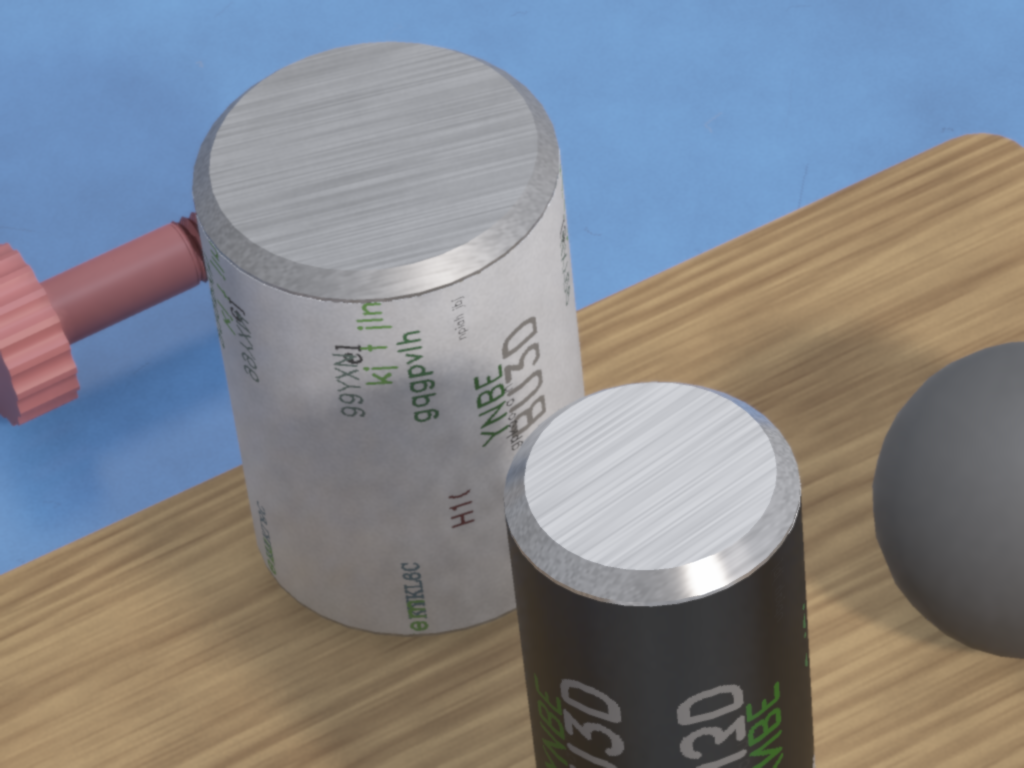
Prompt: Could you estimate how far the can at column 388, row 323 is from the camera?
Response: about 877 mm

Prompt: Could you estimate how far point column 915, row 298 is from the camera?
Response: about 1008 mm

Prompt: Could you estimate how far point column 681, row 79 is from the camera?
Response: about 1064 mm

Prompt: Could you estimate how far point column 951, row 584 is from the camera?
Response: about 899 mm

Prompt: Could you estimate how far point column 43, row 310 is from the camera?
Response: about 981 mm

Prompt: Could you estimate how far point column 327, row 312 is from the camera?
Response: about 876 mm

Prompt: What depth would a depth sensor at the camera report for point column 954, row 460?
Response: about 894 mm

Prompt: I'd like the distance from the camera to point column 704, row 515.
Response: about 789 mm

